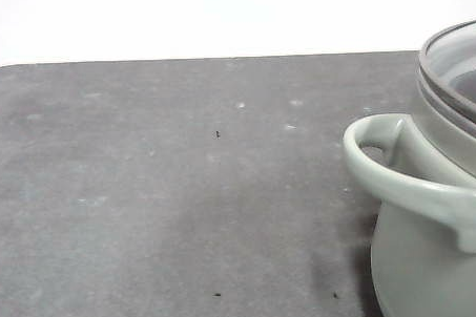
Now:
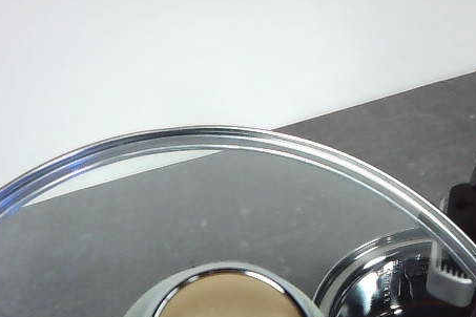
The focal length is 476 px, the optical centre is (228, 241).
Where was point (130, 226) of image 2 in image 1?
[148, 94]
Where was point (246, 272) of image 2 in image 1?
moved
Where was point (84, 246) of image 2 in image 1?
[86, 101]
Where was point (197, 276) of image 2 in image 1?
moved
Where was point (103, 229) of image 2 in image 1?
[114, 92]
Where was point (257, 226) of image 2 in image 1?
[308, 115]
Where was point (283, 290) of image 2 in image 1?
moved
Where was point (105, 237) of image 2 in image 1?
[114, 98]
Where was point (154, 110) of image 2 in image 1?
out of view
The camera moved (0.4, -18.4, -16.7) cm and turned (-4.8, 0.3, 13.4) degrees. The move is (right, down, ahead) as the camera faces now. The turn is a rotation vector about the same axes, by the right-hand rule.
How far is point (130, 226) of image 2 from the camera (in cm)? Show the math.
In image 1: (148, 94)
Lens distortion: small
Without the rotation = (148, 94) rotated by (4.8, -0.3, -13.4) degrees = (106, 73)
Shift in y = 73 - 226 = -153 px
Pixels from centre = 73 - 241 = -168 px
Depth = (focal length * move down - pixels from centre * move ahead) / shift = (476 * (-18.4) - (-168) * (-16.7)) / (-153) = (-8758.4 - 2805.6) / (-153) = -11564 / (-153) = 75.6 cm
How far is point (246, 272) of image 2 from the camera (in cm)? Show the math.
In image 1: it moved, so can't triangulate
Depth by eye: about 11.4 cm
